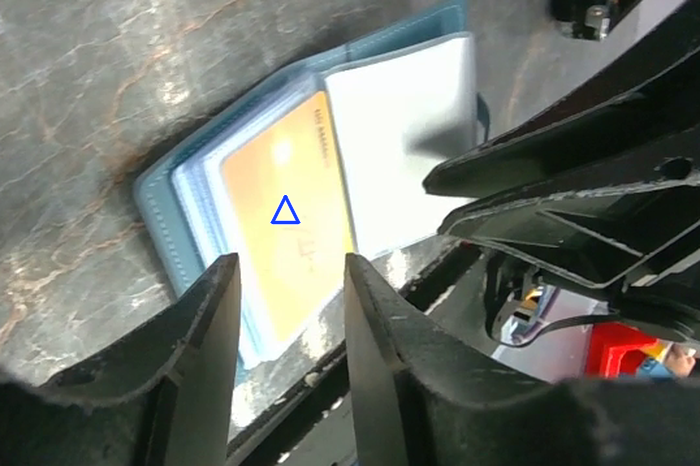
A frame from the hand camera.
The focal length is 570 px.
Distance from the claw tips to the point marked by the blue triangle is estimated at 2.2 inches.
